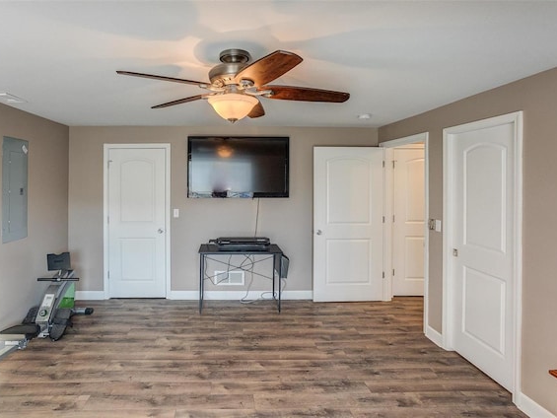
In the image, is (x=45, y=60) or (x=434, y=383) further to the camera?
(x=434, y=383)

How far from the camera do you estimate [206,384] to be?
2610mm

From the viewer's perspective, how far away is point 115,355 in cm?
305

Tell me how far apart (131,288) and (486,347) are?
4.02 meters

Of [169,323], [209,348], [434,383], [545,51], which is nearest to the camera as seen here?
[545,51]

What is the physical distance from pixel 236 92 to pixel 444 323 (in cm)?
286

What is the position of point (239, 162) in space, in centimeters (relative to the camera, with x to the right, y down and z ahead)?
(-50, -59, 433)

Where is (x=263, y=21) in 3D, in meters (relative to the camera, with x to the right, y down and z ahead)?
(-0.07, -0.86, 1.59)

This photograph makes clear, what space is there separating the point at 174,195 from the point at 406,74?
3185 millimetres

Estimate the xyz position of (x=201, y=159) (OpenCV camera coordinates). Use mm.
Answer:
(-964, -624, 4320)

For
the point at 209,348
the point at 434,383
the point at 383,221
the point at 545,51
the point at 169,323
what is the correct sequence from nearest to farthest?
the point at 545,51 → the point at 434,383 → the point at 209,348 → the point at 169,323 → the point at 383,221

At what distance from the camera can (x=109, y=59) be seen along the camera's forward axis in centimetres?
207

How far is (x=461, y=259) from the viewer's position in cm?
313

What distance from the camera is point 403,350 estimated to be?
3249 millimetres

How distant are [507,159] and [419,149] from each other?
217 centimetres

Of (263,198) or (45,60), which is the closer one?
(45,60)

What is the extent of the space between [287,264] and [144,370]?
2064 millimetres

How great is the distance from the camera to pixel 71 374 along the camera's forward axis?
273cm

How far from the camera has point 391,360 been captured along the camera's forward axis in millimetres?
3054

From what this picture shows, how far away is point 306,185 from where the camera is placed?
4618 millimetres

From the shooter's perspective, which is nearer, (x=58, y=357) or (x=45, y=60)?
(x=45, y=60)

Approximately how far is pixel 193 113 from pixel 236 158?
2.78ft

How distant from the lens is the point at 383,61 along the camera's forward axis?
7.04 ft
